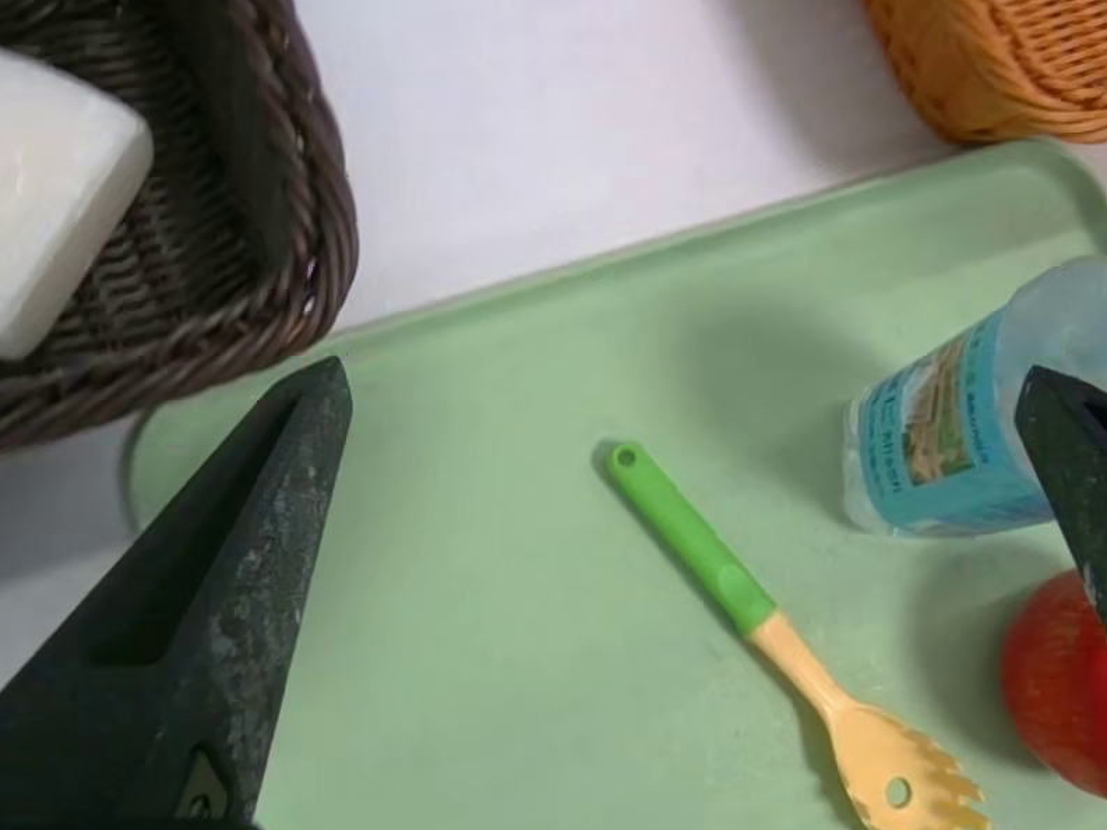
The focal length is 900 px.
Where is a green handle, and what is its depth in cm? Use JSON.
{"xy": [642, 479], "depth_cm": 30.5}
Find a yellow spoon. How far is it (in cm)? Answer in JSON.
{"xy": [909, 790], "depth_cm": 29.4}
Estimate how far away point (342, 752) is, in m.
0.28
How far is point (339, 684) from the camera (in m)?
0.28
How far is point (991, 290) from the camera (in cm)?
36.0
